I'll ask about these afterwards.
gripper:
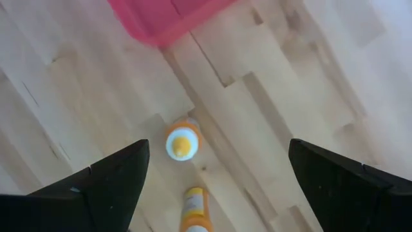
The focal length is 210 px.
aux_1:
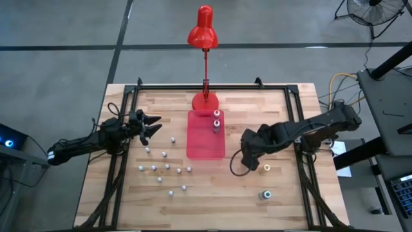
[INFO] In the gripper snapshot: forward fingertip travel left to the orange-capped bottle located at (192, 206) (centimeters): 7.9
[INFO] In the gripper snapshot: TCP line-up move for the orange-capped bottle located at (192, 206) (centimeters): 2.3 to the left, 11.3 down
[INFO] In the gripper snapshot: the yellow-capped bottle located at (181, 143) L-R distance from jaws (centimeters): 2.9 to the left
